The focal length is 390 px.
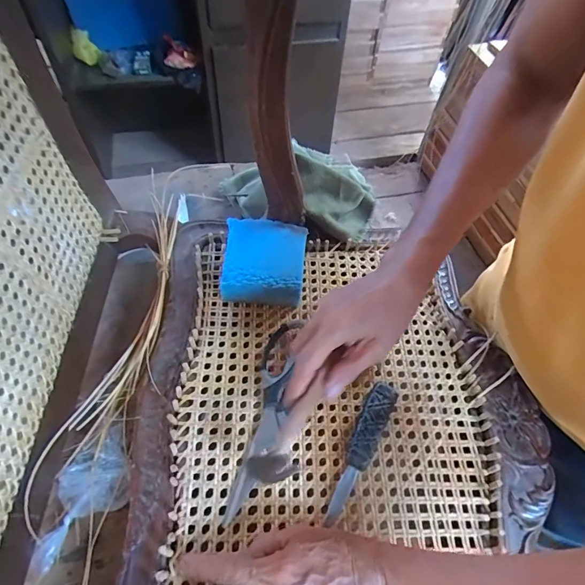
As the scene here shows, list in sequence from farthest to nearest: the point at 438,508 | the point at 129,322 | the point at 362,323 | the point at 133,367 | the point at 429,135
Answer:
1. the point at 429,135
2. the point at 129,322
3. the point at 133,367
4. the point at 438,508
5. the point at 362,323

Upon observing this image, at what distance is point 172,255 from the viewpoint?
0.473 meters

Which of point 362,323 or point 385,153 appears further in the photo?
point 385,153

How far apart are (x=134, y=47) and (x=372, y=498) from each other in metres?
1.254

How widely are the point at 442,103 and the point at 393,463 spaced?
156.0 cm

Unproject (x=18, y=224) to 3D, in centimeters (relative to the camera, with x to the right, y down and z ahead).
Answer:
(-23.1, -5.7, 32.7)

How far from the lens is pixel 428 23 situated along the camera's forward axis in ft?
6.707

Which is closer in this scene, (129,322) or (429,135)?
(129,322)

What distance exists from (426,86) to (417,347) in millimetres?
2226

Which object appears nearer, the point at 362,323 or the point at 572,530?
the point at 362,323

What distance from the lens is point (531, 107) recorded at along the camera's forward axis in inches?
13.45

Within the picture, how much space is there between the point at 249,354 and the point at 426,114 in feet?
6.514

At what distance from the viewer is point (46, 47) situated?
1.007m

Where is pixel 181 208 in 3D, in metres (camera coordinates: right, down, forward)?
(-0.161, -0.121, 0.560)

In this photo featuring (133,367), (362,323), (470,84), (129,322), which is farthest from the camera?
(470,84)

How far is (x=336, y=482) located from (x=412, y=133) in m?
1.929

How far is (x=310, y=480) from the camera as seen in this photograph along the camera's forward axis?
37.1cm

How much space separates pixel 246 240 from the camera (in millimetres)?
448

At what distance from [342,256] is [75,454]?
1.237 feet

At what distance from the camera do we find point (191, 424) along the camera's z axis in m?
0.381

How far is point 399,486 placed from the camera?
0.377 m

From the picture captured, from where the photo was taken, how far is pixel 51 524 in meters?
0.360

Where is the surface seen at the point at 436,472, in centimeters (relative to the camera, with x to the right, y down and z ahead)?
(14.5, 18.1, 39.0)
